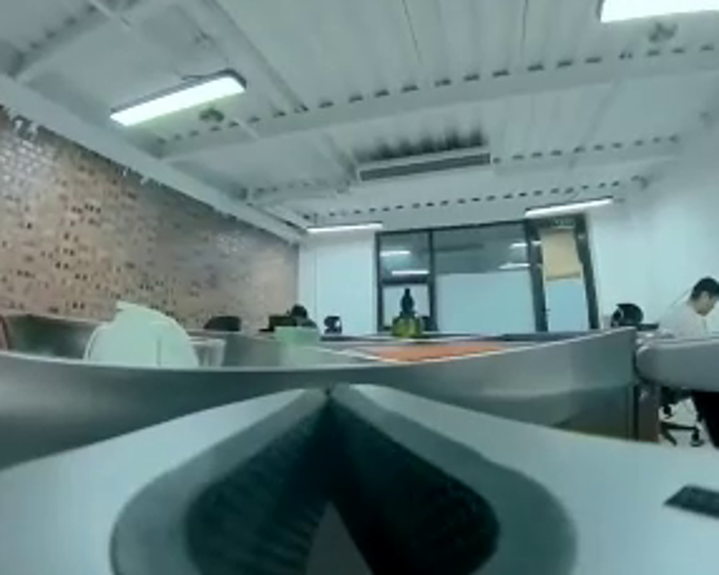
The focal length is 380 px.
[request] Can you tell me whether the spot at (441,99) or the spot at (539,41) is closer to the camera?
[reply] the spot at (539,41)
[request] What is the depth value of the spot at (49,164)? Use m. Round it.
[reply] 3.0 metres
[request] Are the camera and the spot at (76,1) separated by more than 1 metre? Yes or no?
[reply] yes
